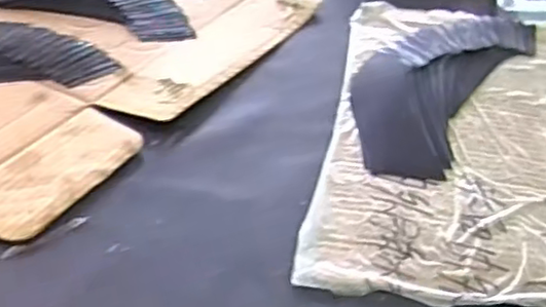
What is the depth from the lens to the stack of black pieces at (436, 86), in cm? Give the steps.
Edge pixels: (490, 15), (375, 175)
True span parallel to the image plane ≈ 17.8 cm
Span in pixels = √((490 - 375)² + (175 - 15)²) = 197 px
Focal length ≈ 700 px
Distance = focal length · true span / span in pixels = 700 · 17.8 / 197 = 63.2 cm
